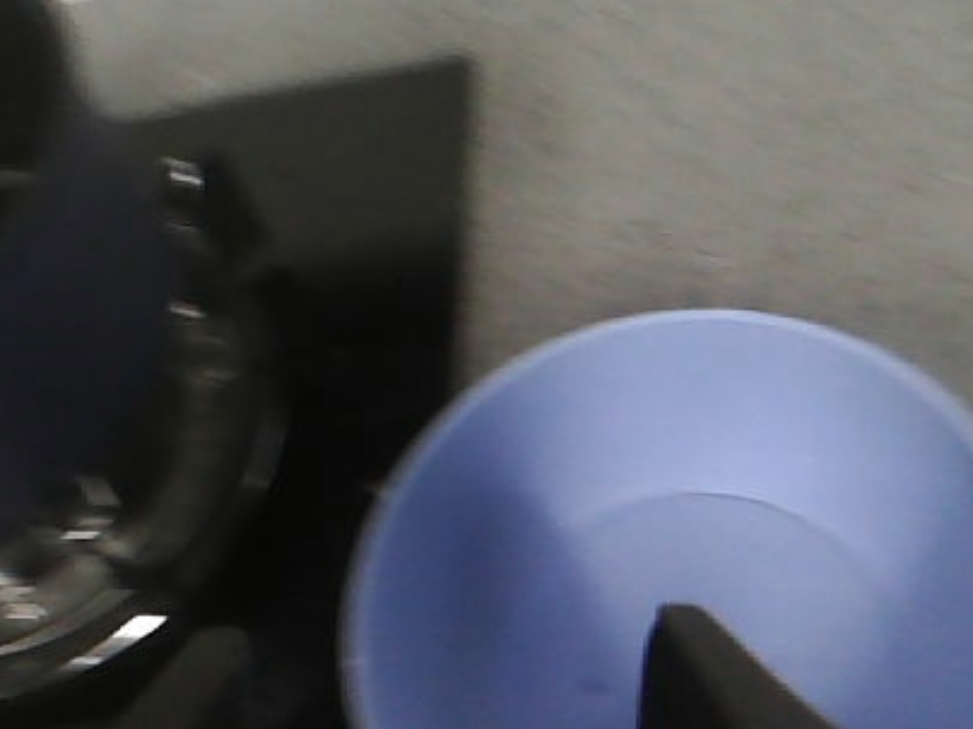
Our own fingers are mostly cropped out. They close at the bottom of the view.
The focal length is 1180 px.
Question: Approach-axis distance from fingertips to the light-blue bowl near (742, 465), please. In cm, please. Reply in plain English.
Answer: Along the gripper's pointing direction, the light-blue bowl near (742, 465) lies ahead of the fingertips by 19.2 cm.

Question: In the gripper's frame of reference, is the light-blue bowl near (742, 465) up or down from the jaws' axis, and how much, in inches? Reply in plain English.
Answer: In the tool frame, the vertical correction needed to align with the light-blue bowl near (742, 465) is 2.5 in down.

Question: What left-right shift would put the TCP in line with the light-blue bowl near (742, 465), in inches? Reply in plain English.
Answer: Relative to the jaws, the side-to-side position of the light-blue bowl near (742, 465) is 3.2 in to the right.

